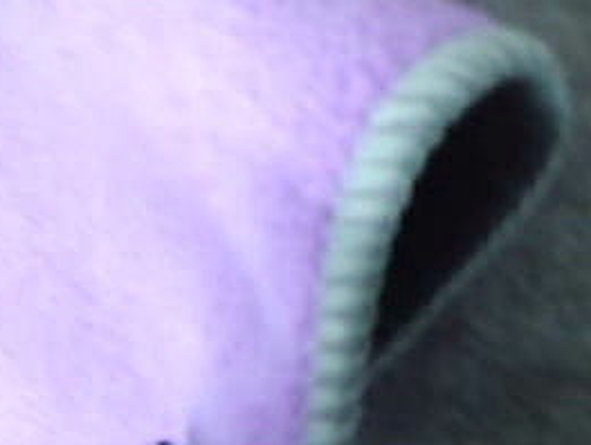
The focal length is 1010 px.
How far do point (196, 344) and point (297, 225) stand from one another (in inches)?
1.21

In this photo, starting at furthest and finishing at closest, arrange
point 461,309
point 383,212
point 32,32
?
point 32,32, point 461,309, point 383,212

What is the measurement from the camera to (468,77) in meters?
0.093

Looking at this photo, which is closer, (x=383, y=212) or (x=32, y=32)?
(x=383, y=212)

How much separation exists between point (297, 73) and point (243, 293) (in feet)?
0.078

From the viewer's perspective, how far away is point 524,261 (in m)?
0.111

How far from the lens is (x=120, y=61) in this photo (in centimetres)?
12.9

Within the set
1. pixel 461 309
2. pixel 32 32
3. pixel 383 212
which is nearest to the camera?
pixel 383 212

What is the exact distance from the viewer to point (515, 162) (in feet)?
0.349

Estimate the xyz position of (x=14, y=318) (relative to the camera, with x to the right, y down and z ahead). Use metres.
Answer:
(-0.046, 0.016, 0.162)

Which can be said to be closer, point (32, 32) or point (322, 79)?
point (322, 79)

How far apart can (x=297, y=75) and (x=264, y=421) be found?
0.116ft

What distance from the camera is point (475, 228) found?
109 millimetres

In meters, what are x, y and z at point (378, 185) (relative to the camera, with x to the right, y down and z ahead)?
(0.007, -0.003, 0.090)

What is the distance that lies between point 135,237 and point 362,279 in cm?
5.6

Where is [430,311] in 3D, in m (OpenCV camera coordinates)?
(0.015, 0.010, 0.113)

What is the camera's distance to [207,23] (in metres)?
0.116

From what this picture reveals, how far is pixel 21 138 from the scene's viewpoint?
0.157 metres

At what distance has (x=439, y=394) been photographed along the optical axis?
11.9 cm

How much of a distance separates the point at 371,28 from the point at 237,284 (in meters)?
0.031

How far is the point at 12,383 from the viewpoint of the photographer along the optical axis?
16.3 centimetres
